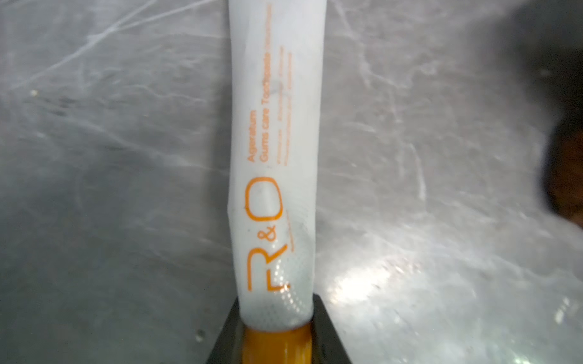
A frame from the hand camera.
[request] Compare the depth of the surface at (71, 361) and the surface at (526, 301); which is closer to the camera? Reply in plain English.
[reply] That's the surface at (71, 361).
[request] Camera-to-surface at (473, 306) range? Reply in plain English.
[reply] Somewhere near 107 millimetres.
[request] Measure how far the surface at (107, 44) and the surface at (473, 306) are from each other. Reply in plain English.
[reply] About 214 millimetres, straight-line.
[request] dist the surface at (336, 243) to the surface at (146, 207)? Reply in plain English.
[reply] It's about 90 millimetres.
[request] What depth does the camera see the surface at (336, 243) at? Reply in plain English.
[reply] About 103 millimetres.
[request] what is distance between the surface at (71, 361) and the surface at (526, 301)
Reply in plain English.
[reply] Estimated: 216 millimetres.
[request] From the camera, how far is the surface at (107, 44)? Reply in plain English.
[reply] Estimated at 100 millimetres.
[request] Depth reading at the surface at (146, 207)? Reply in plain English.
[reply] Roughly 96 millimetres from the viewpoint.
